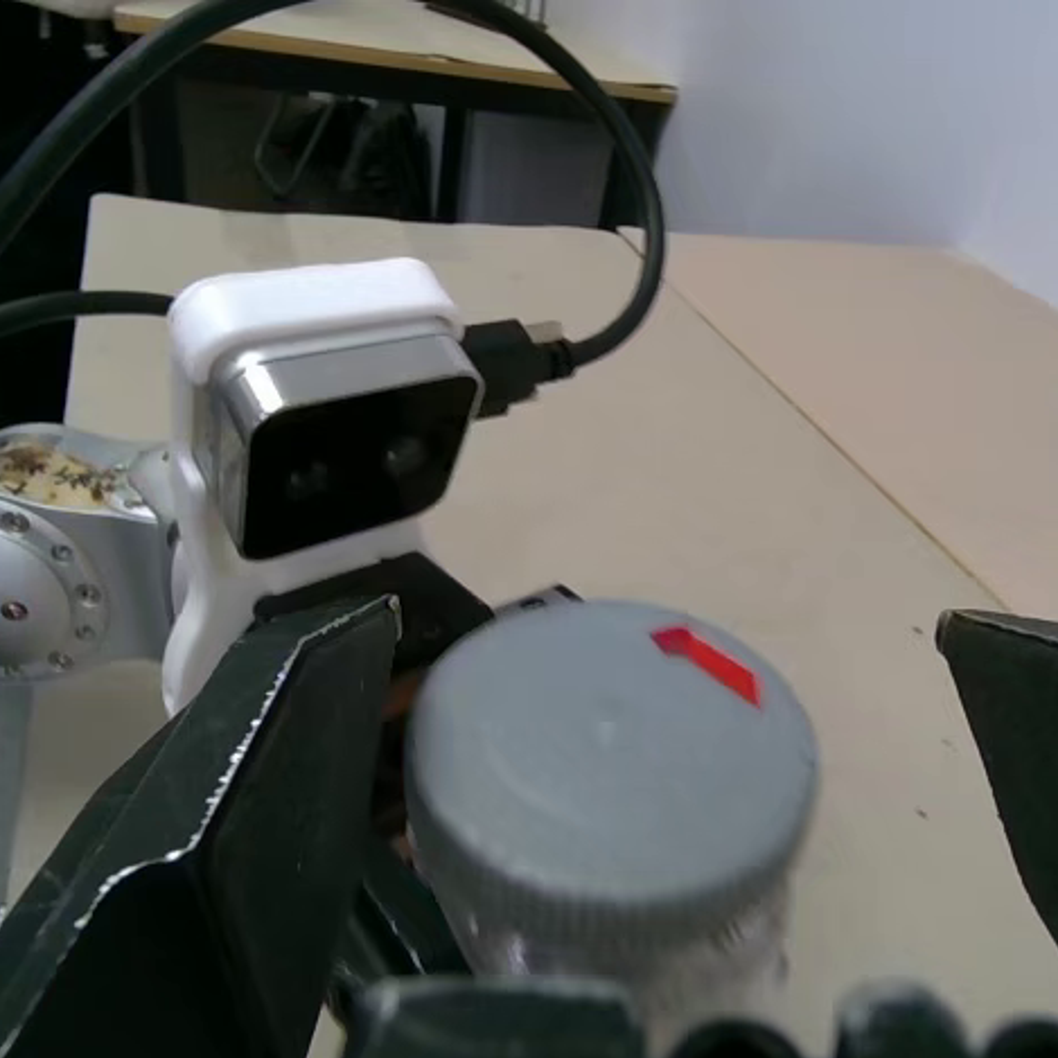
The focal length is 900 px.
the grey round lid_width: 4.5 cm
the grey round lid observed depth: 9.7 cm
